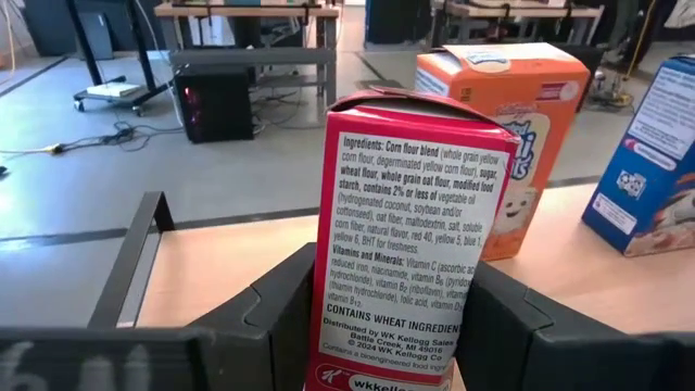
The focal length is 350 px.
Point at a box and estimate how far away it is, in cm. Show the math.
Location: (375, 325)
Edges: (319, 237), (481, 250)
Apparent size = √((481 − 319)² + (250 − 237)²) = 163 px
Real size ≈ 3.6 cm
Depth = focal length × real size ÷ apparent size = 350 × 3.6 ÷ 163 = 7.7 cm
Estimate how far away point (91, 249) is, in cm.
166.7
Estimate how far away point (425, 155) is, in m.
0.074
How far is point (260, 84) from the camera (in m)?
3.003
